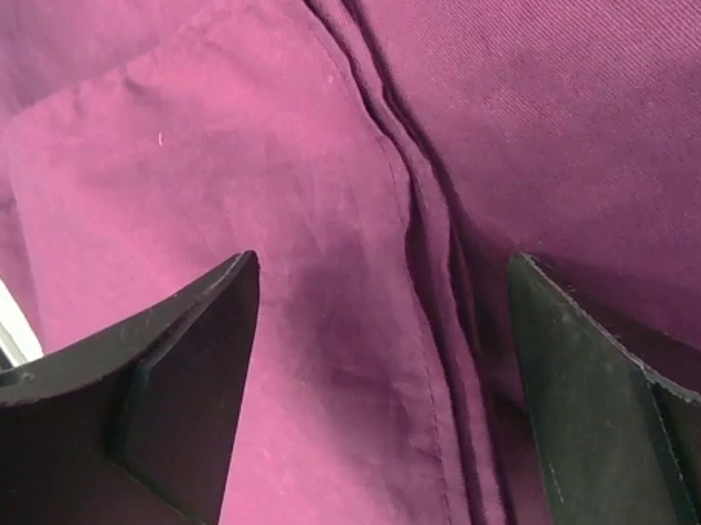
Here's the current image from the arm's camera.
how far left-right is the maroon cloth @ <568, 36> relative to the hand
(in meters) 0.038 m to the right
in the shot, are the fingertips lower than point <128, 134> yes
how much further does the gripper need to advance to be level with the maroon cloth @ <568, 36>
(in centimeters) about 2.0 cm
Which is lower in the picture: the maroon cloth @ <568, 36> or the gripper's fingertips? the gripper's fingertips
